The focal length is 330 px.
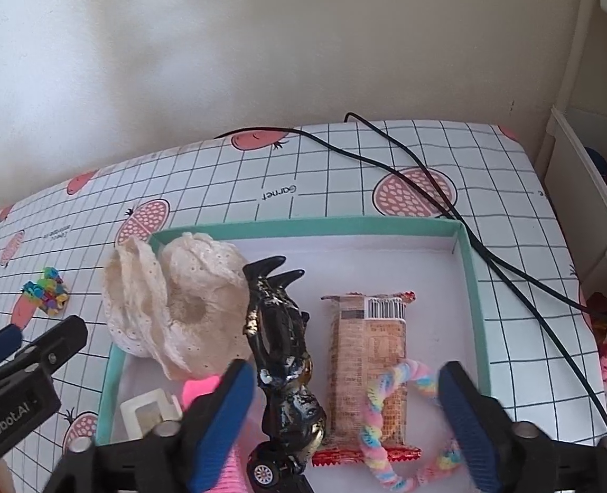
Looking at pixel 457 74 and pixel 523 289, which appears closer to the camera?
pixel 523 289

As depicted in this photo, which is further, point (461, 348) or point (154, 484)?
point (461, 348)

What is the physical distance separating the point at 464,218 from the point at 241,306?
0.578ft

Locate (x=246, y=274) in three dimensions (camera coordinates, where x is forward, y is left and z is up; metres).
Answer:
(0.174, 0.031, -0.015)

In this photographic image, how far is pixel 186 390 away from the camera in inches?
6.17

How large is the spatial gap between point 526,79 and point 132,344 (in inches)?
18.77

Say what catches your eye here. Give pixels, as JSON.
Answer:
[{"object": "thin black cable", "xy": [530, 278]}]

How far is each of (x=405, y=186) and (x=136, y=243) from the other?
209 mm

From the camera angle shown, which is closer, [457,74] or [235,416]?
[235,416]

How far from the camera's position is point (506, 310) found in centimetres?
18.1

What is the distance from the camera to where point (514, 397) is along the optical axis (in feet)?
0.485

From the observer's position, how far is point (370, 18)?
11.24 inches

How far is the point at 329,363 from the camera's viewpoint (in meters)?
0.170

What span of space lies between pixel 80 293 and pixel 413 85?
0.430m

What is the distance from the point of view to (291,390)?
14.7cm

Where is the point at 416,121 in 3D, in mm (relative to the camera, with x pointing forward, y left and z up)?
(310, -114, 135)

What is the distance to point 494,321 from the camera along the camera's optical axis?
0.587ft

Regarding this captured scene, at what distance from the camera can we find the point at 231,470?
125 mm
